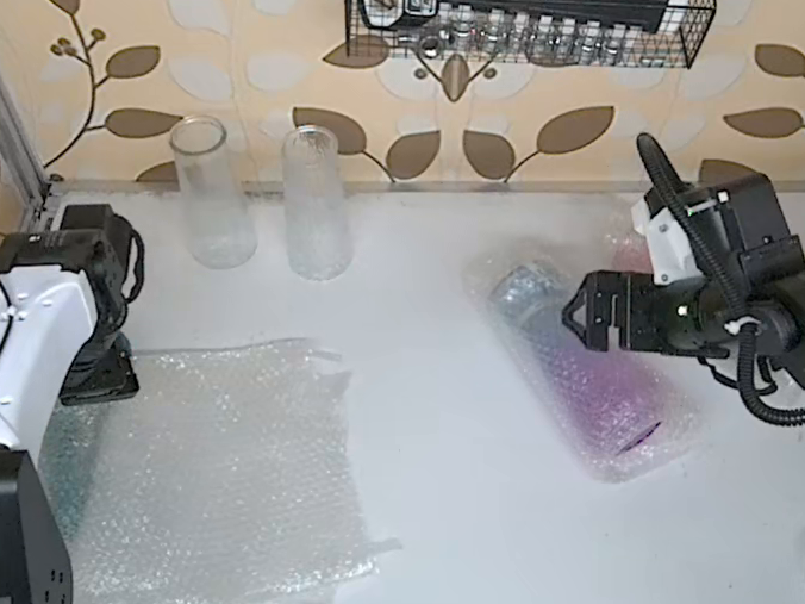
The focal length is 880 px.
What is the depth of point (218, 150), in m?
1.007
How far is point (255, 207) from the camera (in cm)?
122.1
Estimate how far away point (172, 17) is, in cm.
106.3
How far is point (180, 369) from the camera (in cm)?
99.6
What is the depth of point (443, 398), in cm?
101.0
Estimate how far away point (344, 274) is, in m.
1.144
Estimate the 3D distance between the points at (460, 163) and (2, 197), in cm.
62.8
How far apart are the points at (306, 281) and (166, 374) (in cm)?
22.9
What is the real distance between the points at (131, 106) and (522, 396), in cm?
63.7
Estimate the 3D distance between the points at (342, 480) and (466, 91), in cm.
52.5
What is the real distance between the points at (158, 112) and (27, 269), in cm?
60.3
